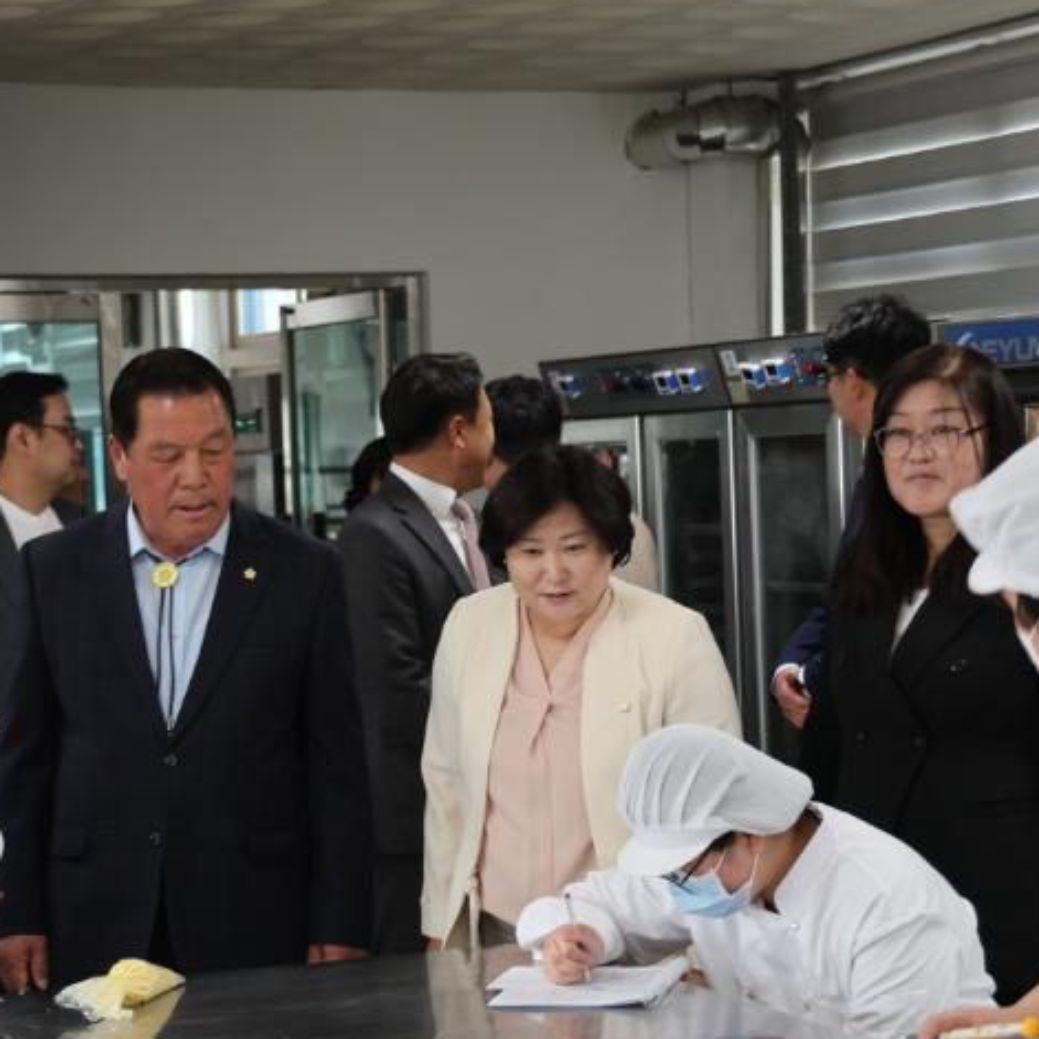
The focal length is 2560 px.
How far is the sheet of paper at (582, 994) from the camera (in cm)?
330.3
